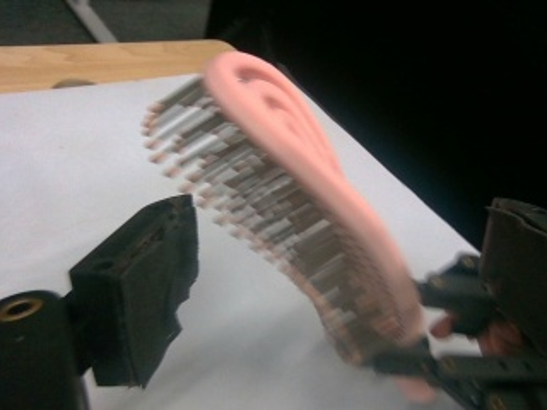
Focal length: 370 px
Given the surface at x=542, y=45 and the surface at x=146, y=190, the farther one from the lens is the surface at x=542, y=45.
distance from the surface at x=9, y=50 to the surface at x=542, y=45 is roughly 38 inches
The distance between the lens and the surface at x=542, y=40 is 30 inches.
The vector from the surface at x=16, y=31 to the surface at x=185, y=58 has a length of 50 inches.
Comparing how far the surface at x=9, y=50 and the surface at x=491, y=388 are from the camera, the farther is the surface at x=9, y=50.
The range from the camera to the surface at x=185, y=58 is 19 inches.
